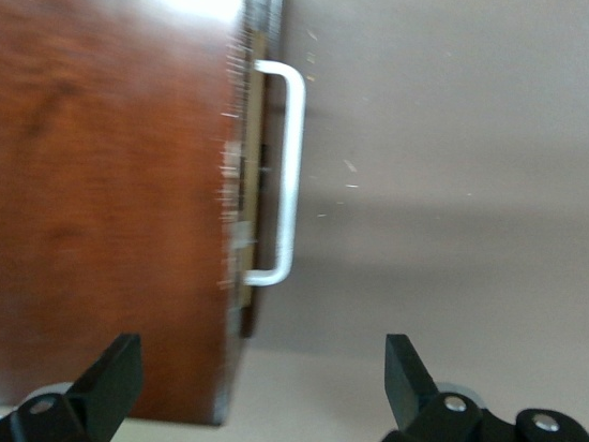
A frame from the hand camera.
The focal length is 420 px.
Prompt: to reach the handle at column 288, row 174 the gripper should move how much each direction in its frame
I need it in m. Count right and up and forward as positive.
Response: +0.009, +0.059, +0.174

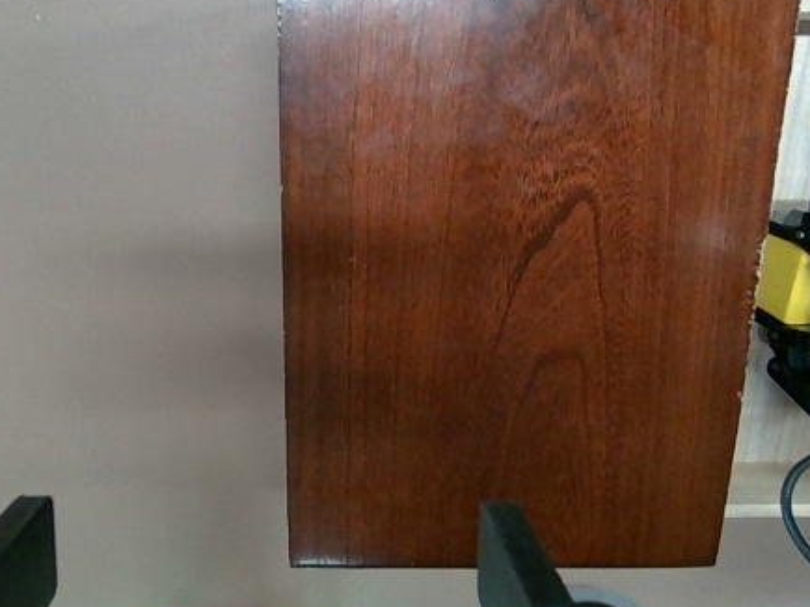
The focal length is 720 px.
Prompt: to reach the block at column 796, row 283 the gripper should move how much each direction in its frame
I need it in m. Use signs: + is right and up and forward.
Response: +0.292, +0.019, +0.256

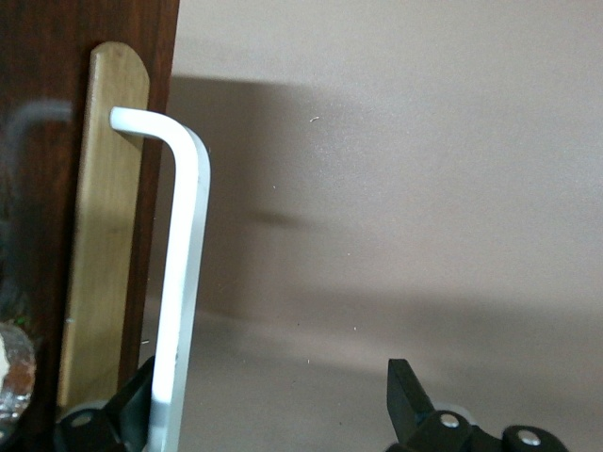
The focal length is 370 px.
Prompt: to reach the handle at column 184, row 283 the gripper should move how much each direction in its frame
I need it in m. Positive means right and up and forward.
Response: -0.027, +0.050, -0.047

